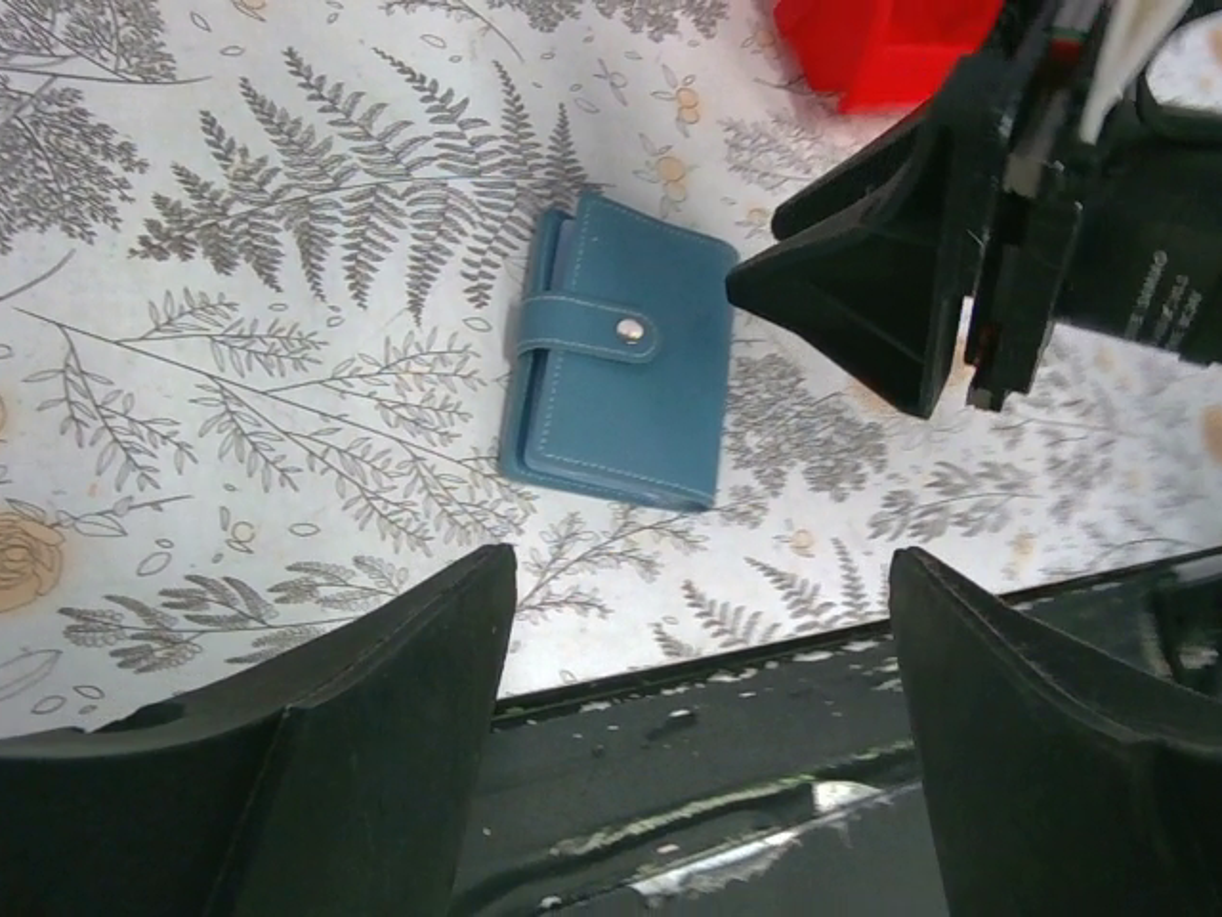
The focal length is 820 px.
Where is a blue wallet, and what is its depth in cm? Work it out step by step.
Location: (619, 383)
Edges: (603, 497), (645, 214)
Size in pixels = √((645 − 603)² + (497 − 214)²) = 286 px
Actual size ≈ 10.7 cm
Depth = focal length × actual size / size in pixels = 820 × 10.7 / 286 = 30.7 cm
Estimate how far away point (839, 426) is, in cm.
35.6
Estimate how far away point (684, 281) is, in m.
0.31
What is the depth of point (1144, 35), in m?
0.18
